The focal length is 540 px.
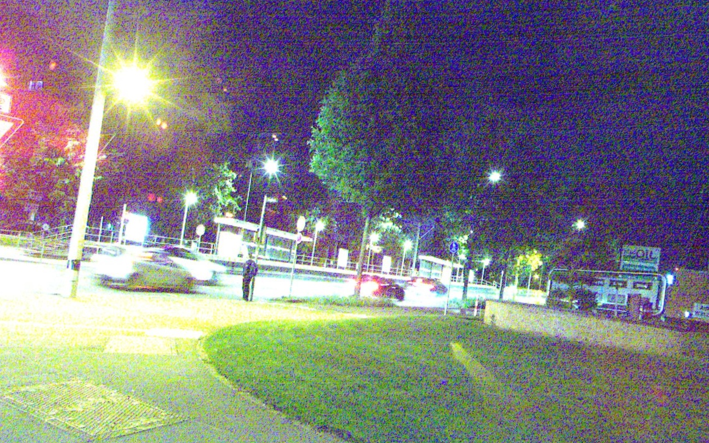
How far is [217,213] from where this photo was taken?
56.1m

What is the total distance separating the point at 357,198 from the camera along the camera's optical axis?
964 inches

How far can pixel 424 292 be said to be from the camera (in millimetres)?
44683

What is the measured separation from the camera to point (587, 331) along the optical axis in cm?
759

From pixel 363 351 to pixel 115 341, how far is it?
3787mm

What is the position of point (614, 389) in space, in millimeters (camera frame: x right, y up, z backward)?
(2728, -1698, -5599)

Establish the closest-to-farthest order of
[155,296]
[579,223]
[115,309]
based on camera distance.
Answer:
[115,309] → [155,296] → [579,223]

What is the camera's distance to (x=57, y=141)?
45.5 meters

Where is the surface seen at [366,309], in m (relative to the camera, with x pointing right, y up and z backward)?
(0.46, -3.33, -20.98)

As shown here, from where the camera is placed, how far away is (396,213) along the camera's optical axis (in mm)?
26781

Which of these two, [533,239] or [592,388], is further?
[533,239]

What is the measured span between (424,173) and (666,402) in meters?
19.0

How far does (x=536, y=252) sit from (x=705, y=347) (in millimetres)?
36057

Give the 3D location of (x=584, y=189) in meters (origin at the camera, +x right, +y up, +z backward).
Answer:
(25.74, 3.34, -61.72)

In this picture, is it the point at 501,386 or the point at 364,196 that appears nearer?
the point at 501,386

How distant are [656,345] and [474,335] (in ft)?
8.54

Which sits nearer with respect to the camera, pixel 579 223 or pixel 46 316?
pixel 46 316

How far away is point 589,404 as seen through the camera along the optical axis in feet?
17.3

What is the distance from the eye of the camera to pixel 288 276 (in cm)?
4416

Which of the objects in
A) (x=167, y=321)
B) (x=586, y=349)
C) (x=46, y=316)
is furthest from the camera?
(x=167, y=321)

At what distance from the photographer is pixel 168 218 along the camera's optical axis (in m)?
58.5

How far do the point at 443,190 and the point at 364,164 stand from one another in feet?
13.9

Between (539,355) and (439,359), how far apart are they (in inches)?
48.7
